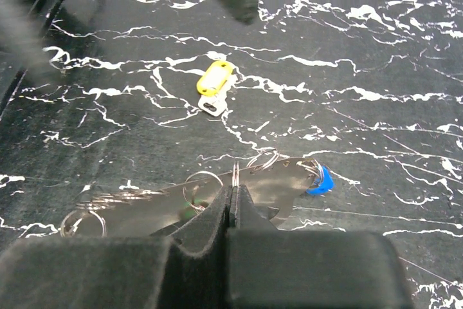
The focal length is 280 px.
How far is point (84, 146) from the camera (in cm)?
24.3
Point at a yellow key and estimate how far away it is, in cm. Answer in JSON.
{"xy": [213, 78], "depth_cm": 27.7}
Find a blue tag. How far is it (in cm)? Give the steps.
Position in the image: (325, 187)
Edges: (316, 194), (329, 173)
Span in the image = √((329 - 316)² + (194 - 173)²) = 25 px
True span ≈ 2.2 cm
Depth = focal length × true span / span in the image = 280 × 2.2 / 25 = 24.6 cm
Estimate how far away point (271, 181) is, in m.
0.23
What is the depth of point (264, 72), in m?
0.29
